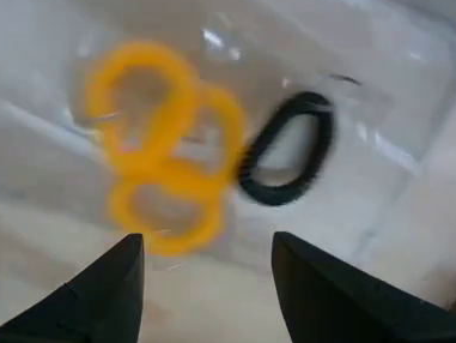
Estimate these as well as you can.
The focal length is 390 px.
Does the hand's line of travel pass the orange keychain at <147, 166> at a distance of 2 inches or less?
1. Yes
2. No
1.
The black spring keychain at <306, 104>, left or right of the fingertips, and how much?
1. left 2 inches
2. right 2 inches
2.
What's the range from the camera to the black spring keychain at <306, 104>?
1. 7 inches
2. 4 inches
1.
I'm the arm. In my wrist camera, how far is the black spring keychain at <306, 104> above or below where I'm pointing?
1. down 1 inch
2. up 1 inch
2.
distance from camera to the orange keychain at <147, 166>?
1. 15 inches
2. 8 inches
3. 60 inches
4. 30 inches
2.
